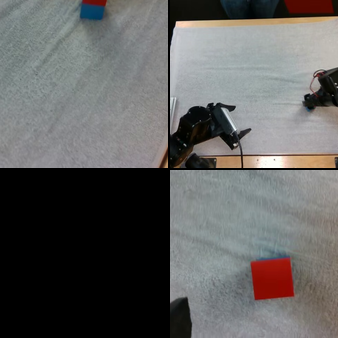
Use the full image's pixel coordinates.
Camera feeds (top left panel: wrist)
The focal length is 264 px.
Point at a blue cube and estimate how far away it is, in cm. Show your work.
Position in the image: (92, 11)
Edges: (80, 10), (102, 13)
Span in pixels = √((102 - 80)² + (13 - 10)²) = 22 px
Actual span ≈ 3.8 cm
Depth = focal length × actual span / span in pixels = 264 × 3.8 / 22 = 45.6 cm
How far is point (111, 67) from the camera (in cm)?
41.2
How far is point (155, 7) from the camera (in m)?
0.476
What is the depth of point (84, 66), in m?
0.413
